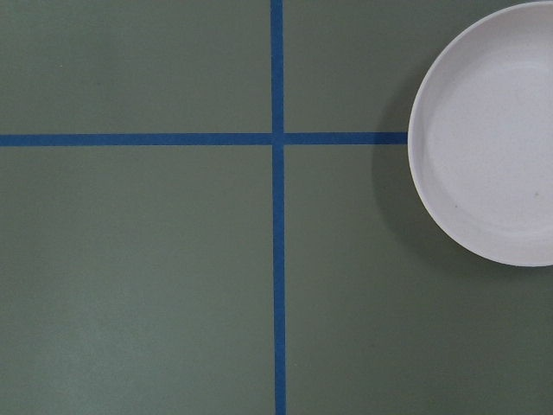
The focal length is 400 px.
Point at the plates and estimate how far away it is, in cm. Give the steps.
Location: (492, 129)
Endpoints: (480, 19), (480, 256)
Size in the image = 256 - 19 = 237 px
True size ≈ 16.7 cm
Distance from the camera = focal length × true size / size in the image = 400 × 16.7 / 237 = 28.2 cm
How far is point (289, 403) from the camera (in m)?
0.358
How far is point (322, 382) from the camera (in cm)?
35.3
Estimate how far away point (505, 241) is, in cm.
30.8
